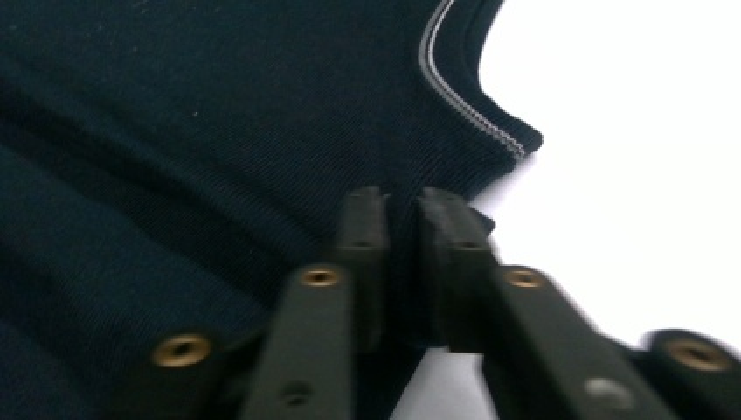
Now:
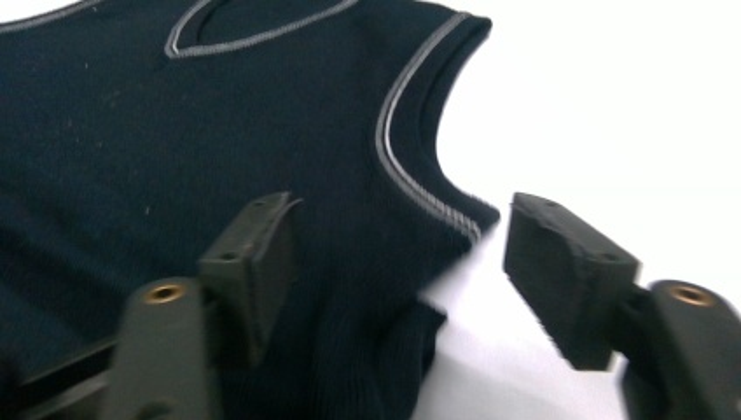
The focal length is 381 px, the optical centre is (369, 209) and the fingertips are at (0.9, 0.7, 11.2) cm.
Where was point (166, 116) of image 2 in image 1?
[203, 26]
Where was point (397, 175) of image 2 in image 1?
[442, 91]
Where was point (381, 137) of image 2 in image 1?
[425, 56]
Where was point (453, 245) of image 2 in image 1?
[499, 159]
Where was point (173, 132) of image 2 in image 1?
[211, 42]
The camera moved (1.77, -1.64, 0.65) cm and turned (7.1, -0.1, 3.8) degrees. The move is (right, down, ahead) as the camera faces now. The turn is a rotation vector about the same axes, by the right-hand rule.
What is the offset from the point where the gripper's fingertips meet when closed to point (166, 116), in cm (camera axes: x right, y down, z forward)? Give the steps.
In image 1: (203, 26)
Lens distortion: small
Without the rotation = (203, 26) rotated by (-7.1, 0.1, -3.8) degrees = (202, 92)
Parallax in x = 202 - 166 = 36 px
Pixels from centre = 202 - 369 = -167 px
Depth = (focal length × move right - pixels from centre × move ahead) / parallax = (381 × 1.77 - (-167) × 0.65) / 36 = (674.37 - (-108.55)) / 36 = 782.92 / 36 = 21.7 cm
Right of the camera = (x - centre x) × depth / focal length = (166 - 369) × 21.7 / 381 = -11.6 cm
Down from the camera = (y - centre y) × depth / focal length = (116 - 209) × 21.7 / 381 = -5.3 cm
From the fingertips = (right, down, depth) - fingertips = (-11.6, -5.3, 21.7) - (0.9, 0.7, 11.2) = (-12.5, -6.0, 10.5) cm
Is that point where the fingertips would close? no
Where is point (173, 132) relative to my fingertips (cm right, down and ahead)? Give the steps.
In image 1: (211, 42)
Lens distortion: small
Without the rotation = (211, 42) rotated by (-7.1, 0.1, -3.8) degrees = (210, 106)
Parallax in x = 210 - 173 = 37 px
Pixels from centre = 210 - 369 = -159 px
Depth = (focal length × move right - pixels from centre × move ahead) / parallax = (381 × 1.77 - (-159) × 0.65) / 37 = (674.37 - (-103.35)) / 37 = 777.72 / 37 = 21.0 cm
Right of the camera = (x - centre x) × depth / focal length = (173 - 369) × 21.0 / 381 = -10.8 cm
Down from the camera = (y - centre y) × depth / focal length = (132 - 209) × 21.0 / 381 = -4.2 cm
From the fingertips = (right, down, depth) - fingertips = (-10.8, -4.2, 21.0) - (0.9, 0.7, 11.2) = (-11.7, -4.9, 9.8) cm
Is that point where the fingertips would close? no
